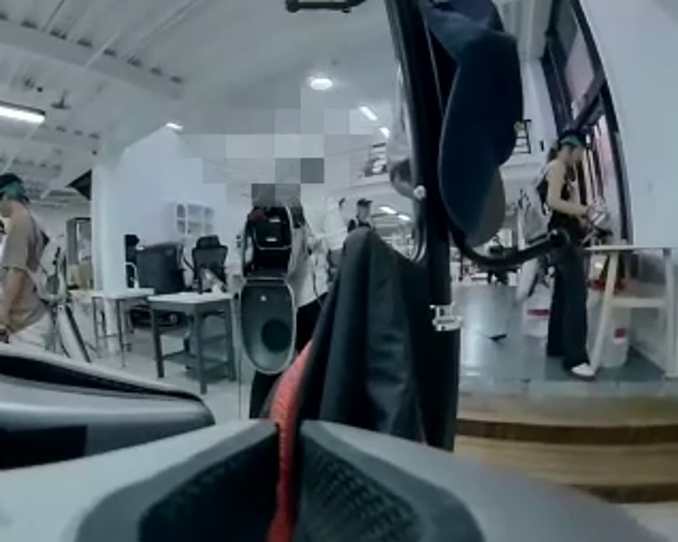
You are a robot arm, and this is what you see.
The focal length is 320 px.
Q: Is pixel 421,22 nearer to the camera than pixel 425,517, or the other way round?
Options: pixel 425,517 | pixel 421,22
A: pixel 425,517
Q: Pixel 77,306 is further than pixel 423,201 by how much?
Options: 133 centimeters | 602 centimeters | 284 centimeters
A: 284 centimeters
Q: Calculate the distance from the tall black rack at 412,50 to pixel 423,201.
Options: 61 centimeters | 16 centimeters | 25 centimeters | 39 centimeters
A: 16 centimeters
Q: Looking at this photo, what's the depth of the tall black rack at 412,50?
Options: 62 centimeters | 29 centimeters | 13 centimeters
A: 29 centimeters
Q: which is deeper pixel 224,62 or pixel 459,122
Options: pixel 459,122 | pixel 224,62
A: pixel 224,62
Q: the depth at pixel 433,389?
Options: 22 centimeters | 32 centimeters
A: 32 centimeters
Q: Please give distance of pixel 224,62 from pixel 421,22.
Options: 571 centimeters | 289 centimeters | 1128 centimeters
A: 289 centimeters
